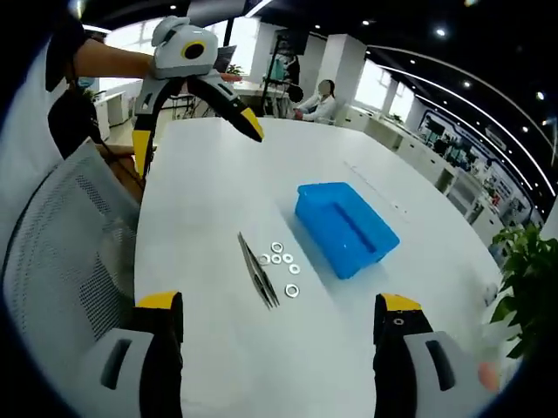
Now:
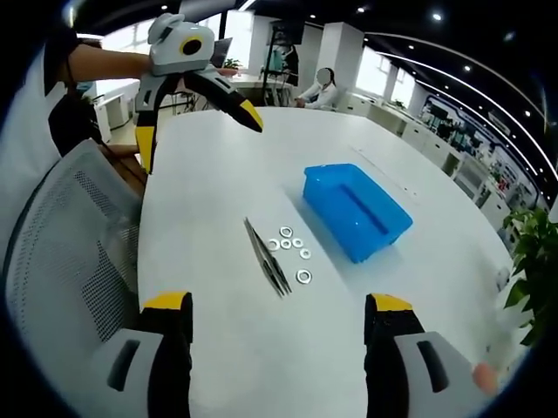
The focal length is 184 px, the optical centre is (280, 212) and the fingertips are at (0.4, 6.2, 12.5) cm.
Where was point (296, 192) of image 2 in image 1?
[289, 208]
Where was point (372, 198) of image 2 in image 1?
[362, 217]
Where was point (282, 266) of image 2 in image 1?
[271, 281]
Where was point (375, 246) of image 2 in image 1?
[362, 263]
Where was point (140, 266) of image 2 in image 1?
[137, 272]
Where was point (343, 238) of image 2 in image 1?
[332, 255]
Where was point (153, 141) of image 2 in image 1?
[148, 146]
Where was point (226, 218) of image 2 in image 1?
[220, 230]
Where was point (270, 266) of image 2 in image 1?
[261, 280]
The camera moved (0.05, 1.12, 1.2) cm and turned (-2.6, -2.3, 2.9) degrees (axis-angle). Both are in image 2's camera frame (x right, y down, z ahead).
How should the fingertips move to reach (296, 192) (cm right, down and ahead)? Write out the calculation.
Match in image 1: (289, 208)
Lens distortion: small
Without the rotation = (289, 208) rotated by (2.6, 2.3, -2.9) degrees = (296, 199)
Shift in y = 199 - 192 = 7 px, too small to triangulate
Depth by eye ≈ 32.8 cm
Right of the camera ≈ 3.0 cm
Down from the camera ≈ -3.7 cm
Offset = (right, down, depth) - fingertips = (3.0, -3.7, 32.8) - (0.4, 6.2, 12.5) = (2.6, -9.9, 20.3) cm
Would the fingertips close on that exact spot? no
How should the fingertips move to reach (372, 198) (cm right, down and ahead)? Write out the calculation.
Match in image 1: (362, 217)
Lens distortion: small
Without the rotation = (362, 217) rotated by (2.6, 2.3, -2.9) degrees = (371, 204)
Shift in y = 204 - 198 = 6 px, too small to triangulate
Depth by eye ≈ 30.6 cm
Right of the camera ≈ 16.9 cm
Down from the camera ≈ -2.5 cm
Offset = (right, down, depth) - fingertips = (16.9, -2.5, 30.6) - (0.4, 6.2, 12.5) = (16.5, -8.7, 18.1) cm
Would the fingertips close on that exact spot? no
